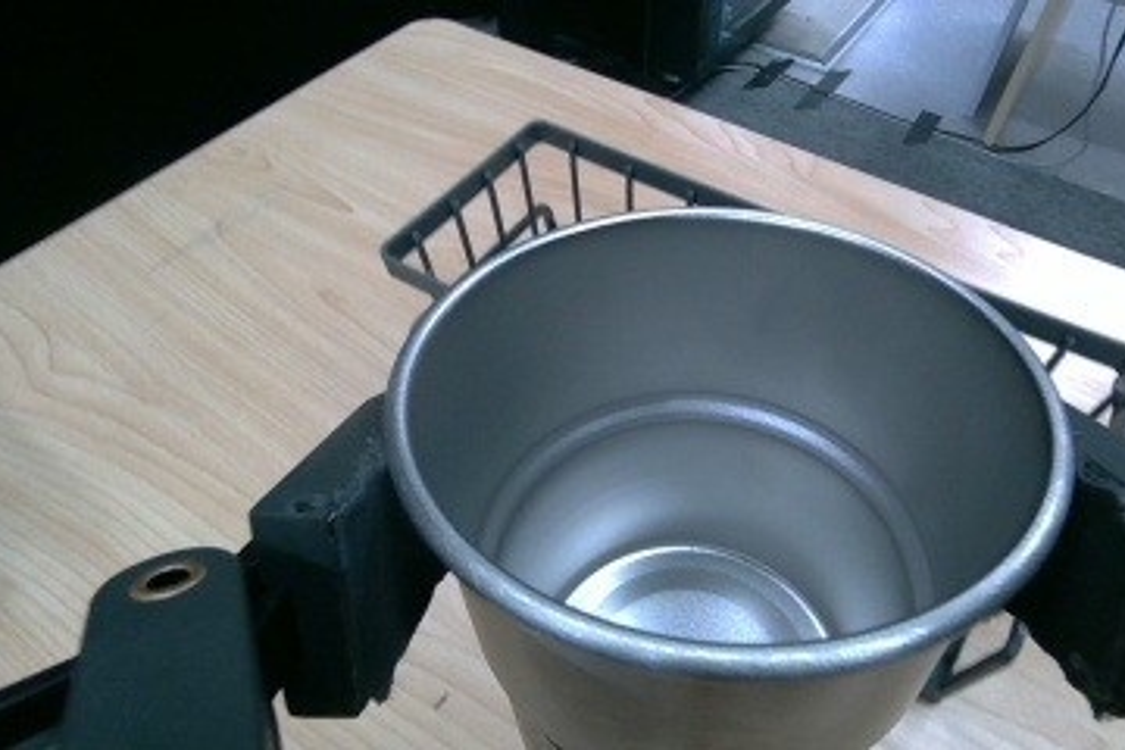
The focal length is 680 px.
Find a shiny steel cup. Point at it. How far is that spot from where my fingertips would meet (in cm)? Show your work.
Where the fingertips would meet: pixel (702, 414), depth ≈ 11.2 cm
Shiny steel cup: pixel (729, 429), depth ≈ 11.6 cm
Ahead = object depth − fingertip depth = 11.6 − 11.2 = 0.4 cm
Right of the fingertips ≈ 0.5 cm
Down from the fingertips ≈ 0.3 cm
Total distance = √(ahead² + right² + down²) = √(0.4² + 0.5² + 0.3²) = 0.7 cm
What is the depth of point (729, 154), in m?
0.427
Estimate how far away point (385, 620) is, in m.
0.072
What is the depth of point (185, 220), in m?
0.394
